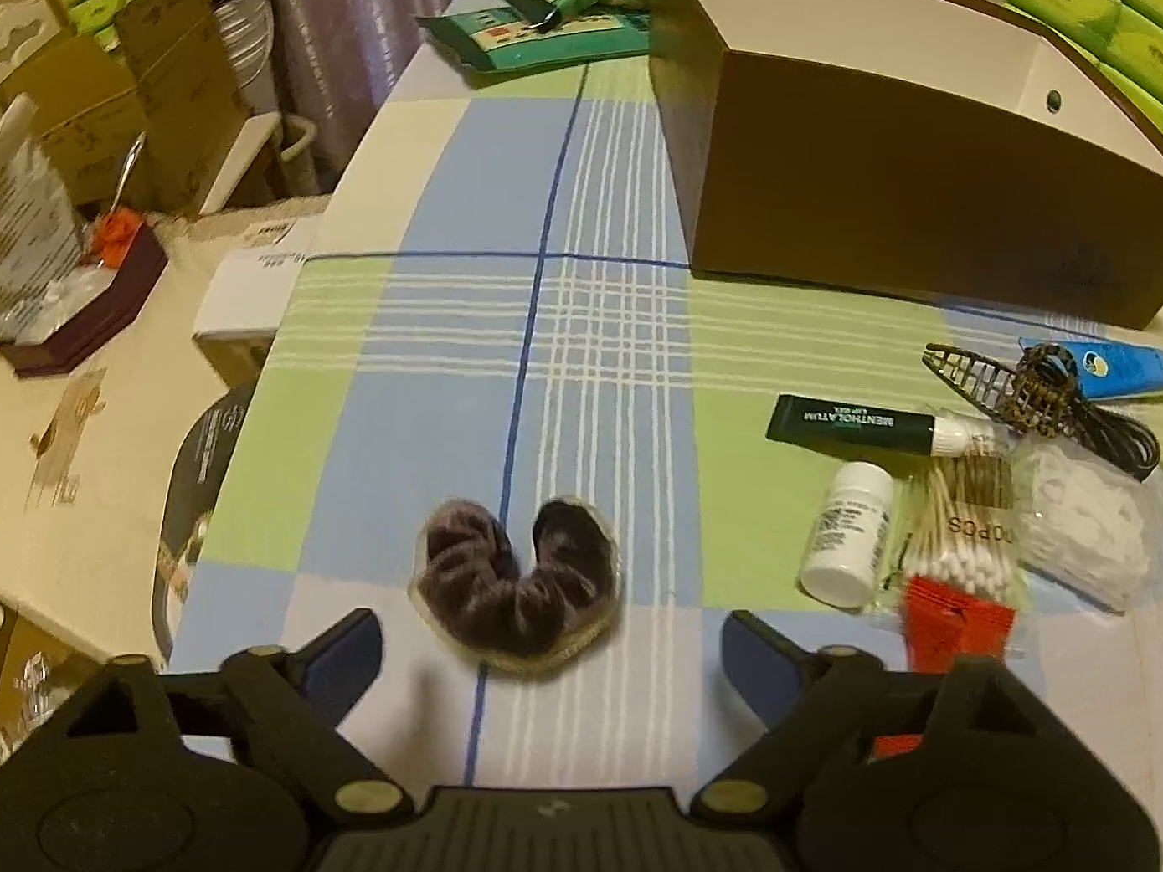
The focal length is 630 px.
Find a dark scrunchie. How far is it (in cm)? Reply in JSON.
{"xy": [473, 586], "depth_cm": 17.3}
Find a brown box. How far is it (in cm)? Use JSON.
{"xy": [864, 125], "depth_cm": 20.4}
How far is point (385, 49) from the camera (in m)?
1.229
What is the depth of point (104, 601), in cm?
49.1
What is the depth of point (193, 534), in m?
0.333
